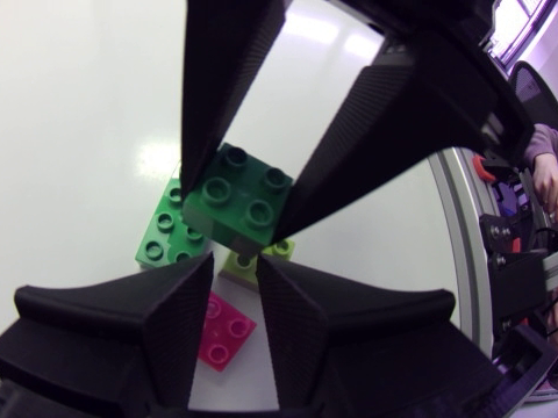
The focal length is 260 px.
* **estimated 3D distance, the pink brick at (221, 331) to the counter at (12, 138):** 0.21 m.
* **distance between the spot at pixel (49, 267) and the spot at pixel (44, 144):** 0.09 m.
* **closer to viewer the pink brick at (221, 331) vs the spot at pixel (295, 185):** The spot at pixel (295, 185).
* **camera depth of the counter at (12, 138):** 0.12 m.
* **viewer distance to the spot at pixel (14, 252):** 0.10 m.
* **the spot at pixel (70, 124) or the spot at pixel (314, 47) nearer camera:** The spot at pixel (70, 124).
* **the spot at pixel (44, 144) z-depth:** 0.13 m.
